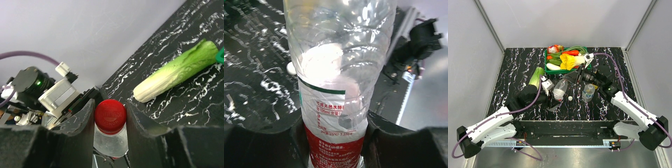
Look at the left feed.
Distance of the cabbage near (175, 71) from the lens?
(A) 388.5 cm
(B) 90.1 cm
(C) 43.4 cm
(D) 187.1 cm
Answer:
(C)
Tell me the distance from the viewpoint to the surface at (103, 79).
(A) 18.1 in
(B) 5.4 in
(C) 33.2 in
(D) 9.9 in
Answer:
(C)
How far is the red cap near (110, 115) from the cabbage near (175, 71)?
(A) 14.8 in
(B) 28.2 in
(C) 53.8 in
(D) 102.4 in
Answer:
(A)
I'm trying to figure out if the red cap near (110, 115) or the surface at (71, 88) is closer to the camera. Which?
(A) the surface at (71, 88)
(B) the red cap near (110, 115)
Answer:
(B)
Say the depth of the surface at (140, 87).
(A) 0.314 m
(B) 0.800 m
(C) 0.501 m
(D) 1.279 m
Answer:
(C)
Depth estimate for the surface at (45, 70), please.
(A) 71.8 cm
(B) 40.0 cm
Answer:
(A)
